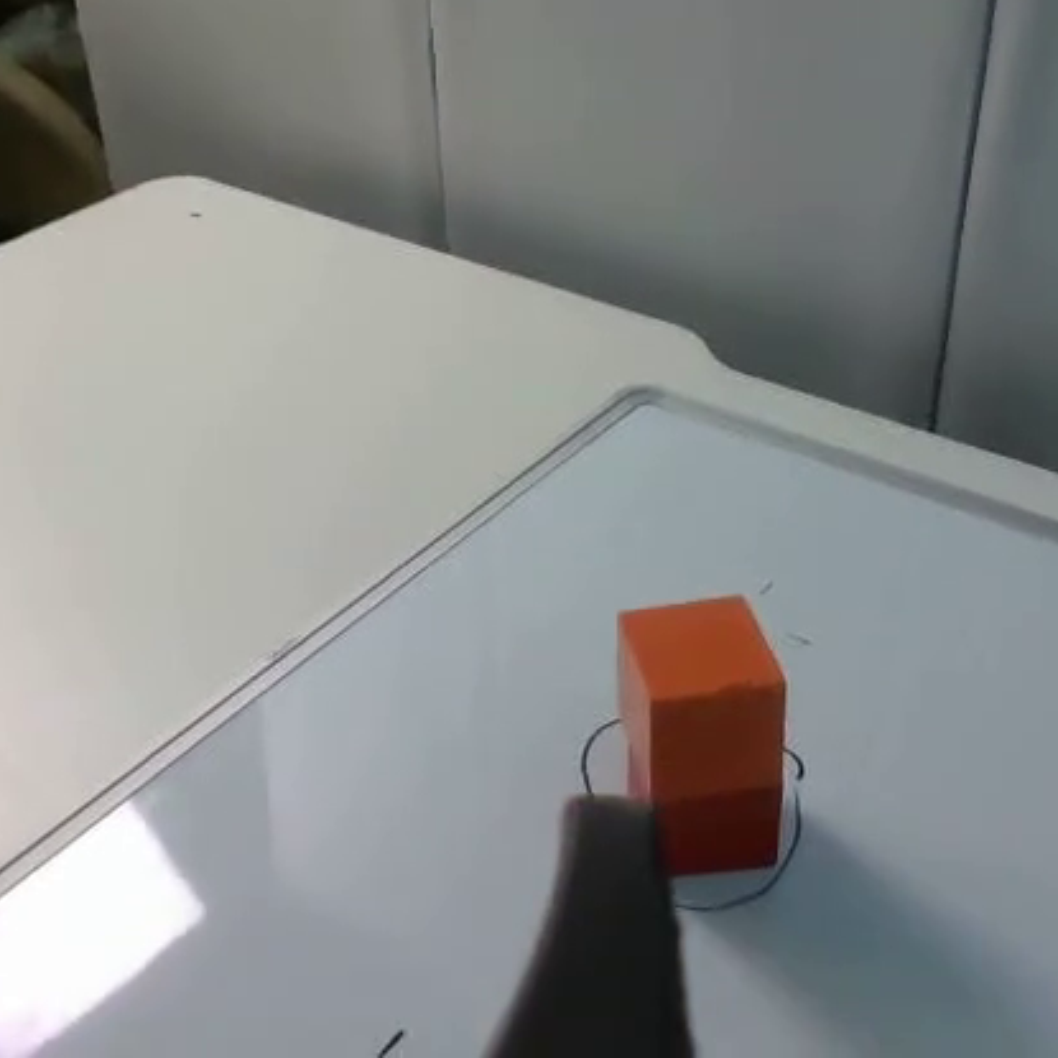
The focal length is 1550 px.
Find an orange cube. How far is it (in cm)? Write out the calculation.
Pixel: (702, 676)
Opposite edges: (631, 744), (783, 728)
Span in pixels = √((783 − 631)² + (744 − 728)²) = 153 px
Real span ≈ 5.5 cm
Depth = focal length × real span / span in pixels = 1550 × 5.5 / 153 = 55.7 cm
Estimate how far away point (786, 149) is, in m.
0.93
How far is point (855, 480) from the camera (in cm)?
82.2
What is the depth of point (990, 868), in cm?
59.9
